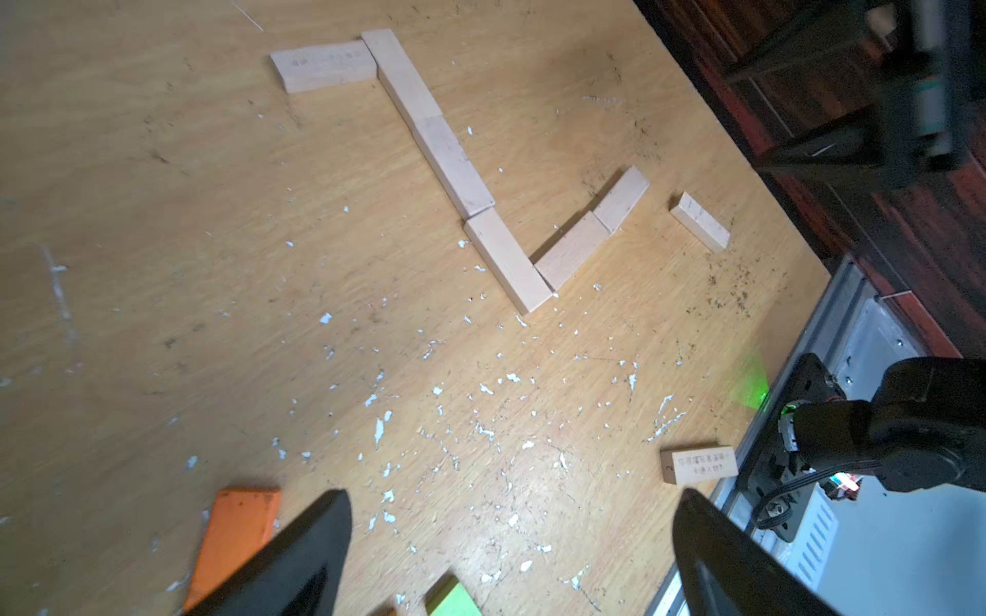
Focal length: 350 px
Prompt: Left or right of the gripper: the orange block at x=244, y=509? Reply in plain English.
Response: To center on the orange block at x=244, y=509, the arm must translate left.

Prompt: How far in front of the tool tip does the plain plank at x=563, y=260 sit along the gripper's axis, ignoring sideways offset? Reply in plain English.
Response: Counting only the direction the gripper points, the plain plank at x=563, y=260 is ahead of the jaw tips by 0.238 m.

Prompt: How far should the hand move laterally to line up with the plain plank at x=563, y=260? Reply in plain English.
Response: In the left-right direction, the plain plank at x=563, y=260 is displaced from the claw by 0.054 m to the right.

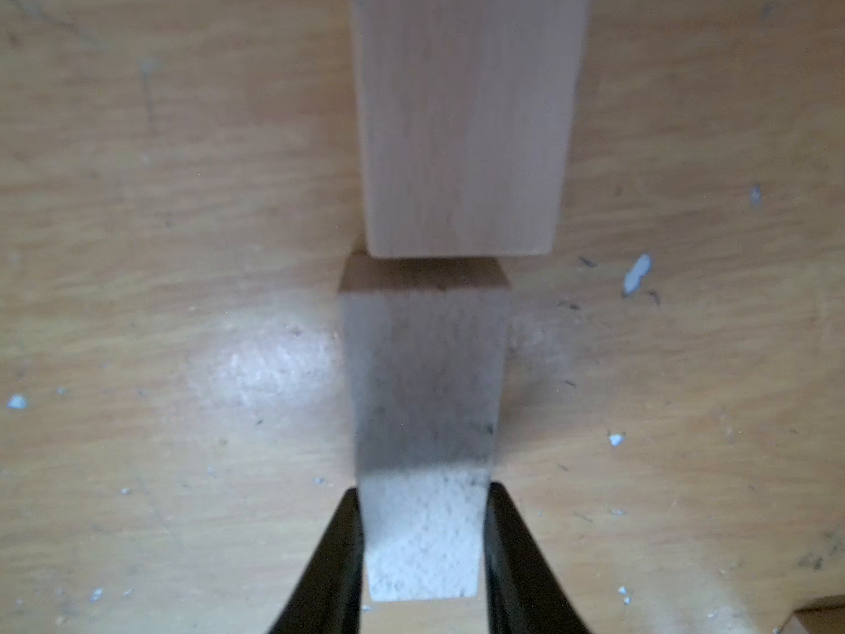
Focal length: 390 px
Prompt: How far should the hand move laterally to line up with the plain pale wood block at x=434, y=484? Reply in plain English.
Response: In the left-right direction, the plain pale wood block at x=434, y=484 is displaced from the claw by 0.004 m to the right.

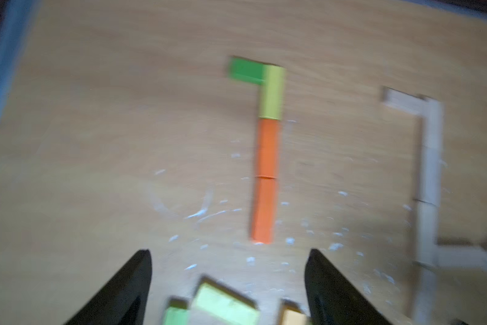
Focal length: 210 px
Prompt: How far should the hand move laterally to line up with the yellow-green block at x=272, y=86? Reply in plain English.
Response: In the left-right direction, the yellow-green block at x=272, y=86 is displaced from the claw by 0.084 m to the right.

